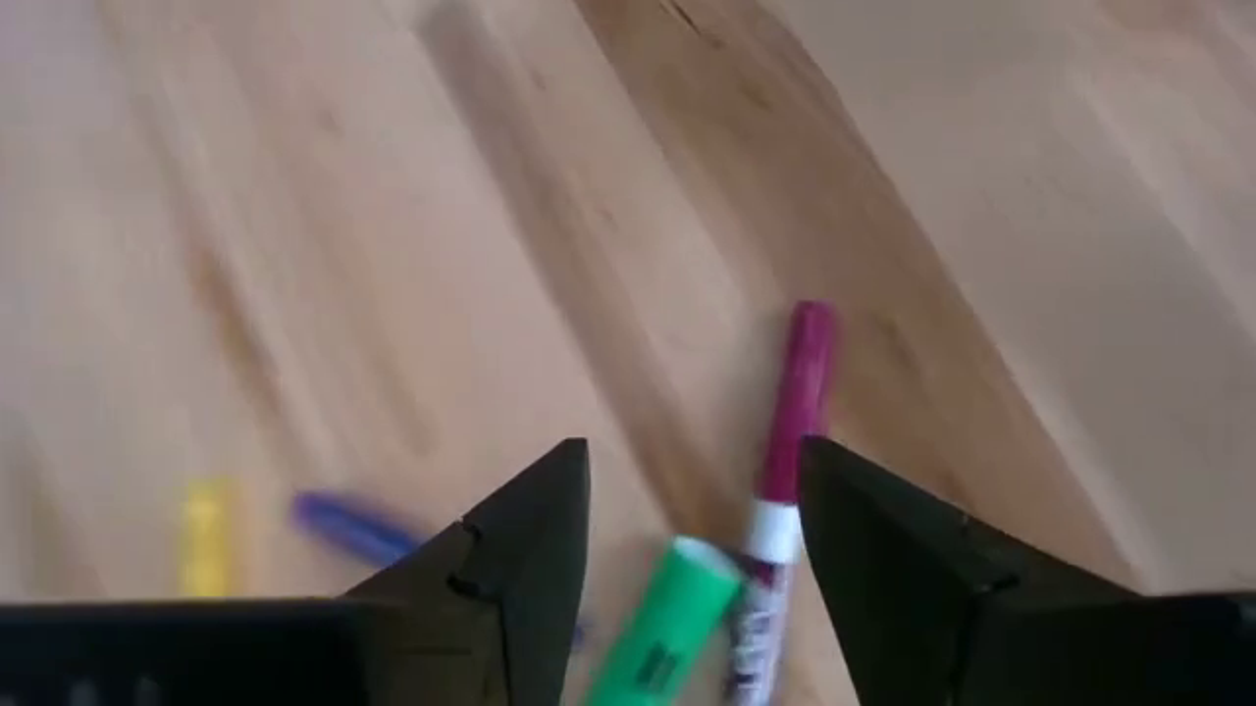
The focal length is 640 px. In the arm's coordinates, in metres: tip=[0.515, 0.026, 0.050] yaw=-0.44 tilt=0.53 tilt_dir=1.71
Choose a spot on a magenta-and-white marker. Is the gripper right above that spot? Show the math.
Magenta-and-white marker: pixel (782, 452)
Going straight down, the gripper lands at: (744, 443)
Offset right in the image ≈ 0.010 m
Offset up in the image ≈ -0.002 m
Image right, in the arm's axes = (cos(yaw), sin(yaw)) = (cos(-0.44), sin(-0.44)) = (0.905, -0.426)
Image up, in the arm's axes = (-sin(yaw), cos(yaw)) = (0.426, 0.905)
Move = offset right × image right + offset up × image up = 0.010 × (0.905, -0.426) + (-0.002) × (0.426, 0.905) = (0.008, -0.006) m
Target = tip + move = (0.515, 0.026) + (0.008, -0.006) = (0.523, 0.020) m
Length of the move = √(0.008² + (-0.006)²) = 0.010 m
Lined up (within 0.02 m)? 0.010 < 0.02, so yes
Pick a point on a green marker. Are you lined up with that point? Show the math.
Green marker: pixel (668, 608)
Going straight down, the gripper lands at: (744, 443)
Offset right in the image ≈ -0.017 m
Offset up in the image ≈ -0.039 m
Image right, in the arm's axes = (cos(yaw), sin(yaw)) = (cos(-0.44), sin(-0.44)) = (0.905, -0.426)
Image up, in the arm's axes = (-sin(yaw), cos(yaw)) = (0.426, 0.905)
Move = offset right × image right + offset up × image up = -0.017 × (0.905, -0.426) + (-0.039) × (0.426, 0.905) = (-0.032, -0.028) m
Target = tip + move = (0.515, 0.026) + (-0.032, -0.028) = (0.483, -0.002) m
Length of the move = √((-0.032)² + (-0.028)²) = 0.043 m
Lined up (within 0.02 m)? 0.043 ≥ 0.02, so no
